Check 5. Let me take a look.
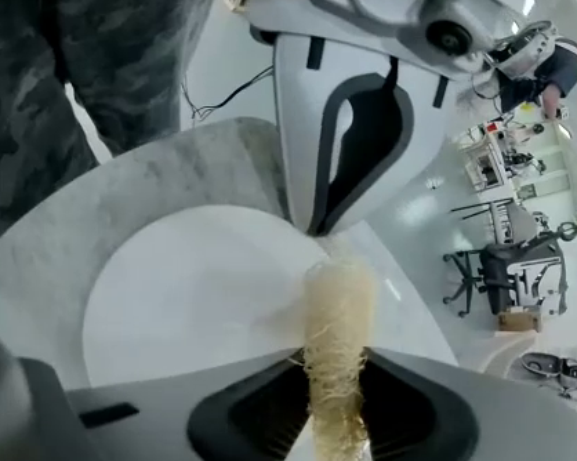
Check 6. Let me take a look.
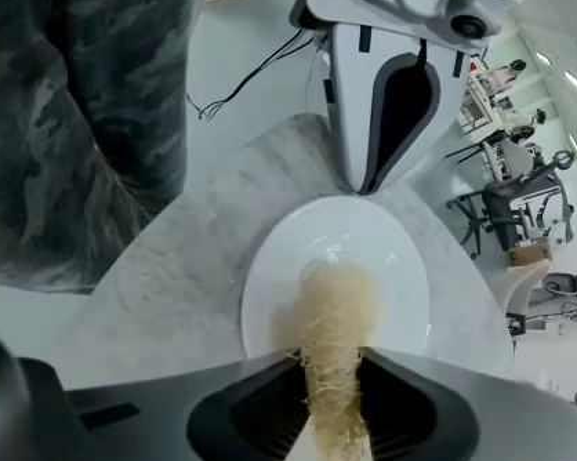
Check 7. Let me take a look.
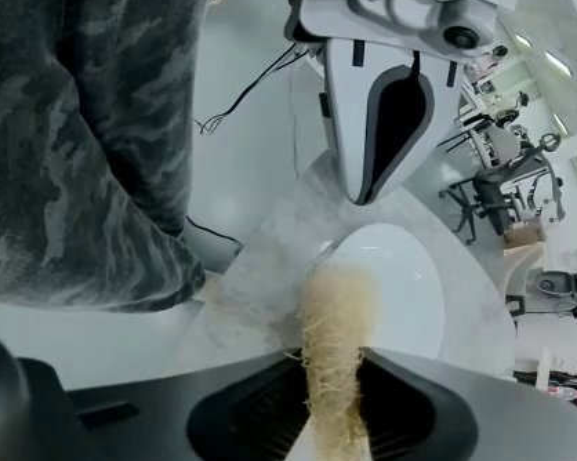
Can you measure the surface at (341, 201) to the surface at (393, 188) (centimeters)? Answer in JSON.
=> {"value_cm": 5.0}
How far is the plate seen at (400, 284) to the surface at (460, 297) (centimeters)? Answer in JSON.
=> {"value_cm": 13.8}
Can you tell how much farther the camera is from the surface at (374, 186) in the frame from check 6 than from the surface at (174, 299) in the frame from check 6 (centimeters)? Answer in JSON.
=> {"value_cm": 2.9}
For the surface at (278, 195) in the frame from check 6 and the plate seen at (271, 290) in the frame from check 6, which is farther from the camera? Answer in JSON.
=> {"value": "surface at (278, 195) in the frame from check 6"}
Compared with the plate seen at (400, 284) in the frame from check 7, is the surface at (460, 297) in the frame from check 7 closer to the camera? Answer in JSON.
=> {"value": false}
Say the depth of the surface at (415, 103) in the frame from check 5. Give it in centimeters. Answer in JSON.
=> {"value_cm": 7.9}
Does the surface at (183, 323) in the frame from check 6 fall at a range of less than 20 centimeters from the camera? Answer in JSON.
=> {"value": true}
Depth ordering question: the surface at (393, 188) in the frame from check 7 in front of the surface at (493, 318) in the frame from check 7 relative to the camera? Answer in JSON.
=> {"value": true}
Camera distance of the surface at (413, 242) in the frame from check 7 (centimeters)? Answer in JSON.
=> {"value_cm": 18.2}
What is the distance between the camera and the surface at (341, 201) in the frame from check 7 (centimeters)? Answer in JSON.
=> {"value_cm": 17.3}
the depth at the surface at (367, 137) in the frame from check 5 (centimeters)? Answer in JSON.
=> {"value_cm": 9.8}
